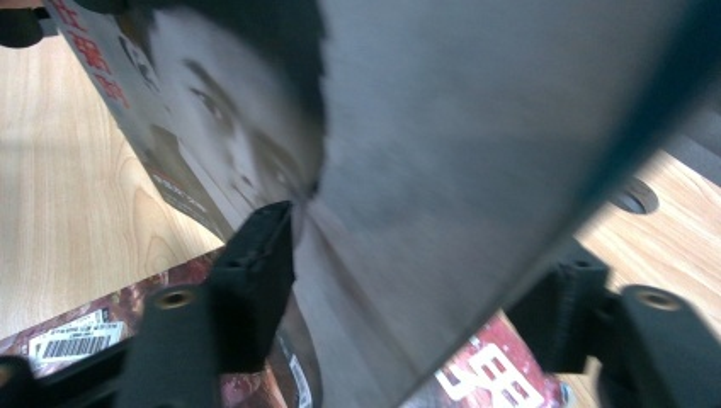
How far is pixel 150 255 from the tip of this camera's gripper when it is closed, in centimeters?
23.2

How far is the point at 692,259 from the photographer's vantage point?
0.952ft

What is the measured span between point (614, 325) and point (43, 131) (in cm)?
46.5

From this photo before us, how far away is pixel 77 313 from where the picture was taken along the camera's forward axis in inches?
8.40

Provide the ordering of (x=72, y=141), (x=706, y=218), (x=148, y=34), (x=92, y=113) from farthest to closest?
(x=92, y=113) → (x=72, y=141) → (x=706, y=218) → (x=148, y=34)

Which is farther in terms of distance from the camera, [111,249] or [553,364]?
[111,249]

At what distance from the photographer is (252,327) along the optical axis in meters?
0.069

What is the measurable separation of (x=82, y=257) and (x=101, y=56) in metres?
0.162

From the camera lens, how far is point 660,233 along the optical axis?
305 mm

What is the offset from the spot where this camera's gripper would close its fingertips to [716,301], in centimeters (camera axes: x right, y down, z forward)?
(25.1, 6.5, 15.5)

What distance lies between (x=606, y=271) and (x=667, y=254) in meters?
0.302

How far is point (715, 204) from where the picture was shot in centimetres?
32.9

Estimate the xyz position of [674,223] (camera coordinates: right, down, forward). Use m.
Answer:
(0.268, 0.017, 0.313)

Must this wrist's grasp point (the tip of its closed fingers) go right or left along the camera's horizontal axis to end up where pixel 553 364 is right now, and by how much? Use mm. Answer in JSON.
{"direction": "right", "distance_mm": 30}

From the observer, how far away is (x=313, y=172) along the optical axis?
3.97 inches

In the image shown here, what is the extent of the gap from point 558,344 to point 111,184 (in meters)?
0.353

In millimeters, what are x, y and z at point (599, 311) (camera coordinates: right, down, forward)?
(45, 20, 69)

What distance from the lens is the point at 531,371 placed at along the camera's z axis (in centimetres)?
19.8

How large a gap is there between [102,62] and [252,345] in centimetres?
18.4

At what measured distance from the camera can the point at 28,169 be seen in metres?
0.323

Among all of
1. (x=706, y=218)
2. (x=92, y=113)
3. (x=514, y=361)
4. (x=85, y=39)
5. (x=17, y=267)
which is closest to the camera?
(x=85, y=39)

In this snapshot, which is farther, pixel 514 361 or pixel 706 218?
pixel 706 218

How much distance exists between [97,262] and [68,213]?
0.062 meters

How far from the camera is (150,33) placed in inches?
5.27

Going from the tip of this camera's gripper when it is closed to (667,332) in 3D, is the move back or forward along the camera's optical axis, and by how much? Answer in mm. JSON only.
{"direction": "back", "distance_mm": 56}

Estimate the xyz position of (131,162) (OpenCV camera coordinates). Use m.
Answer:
(-0.207, -0.037, 0.333)

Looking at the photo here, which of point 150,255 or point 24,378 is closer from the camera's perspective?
point 24,378
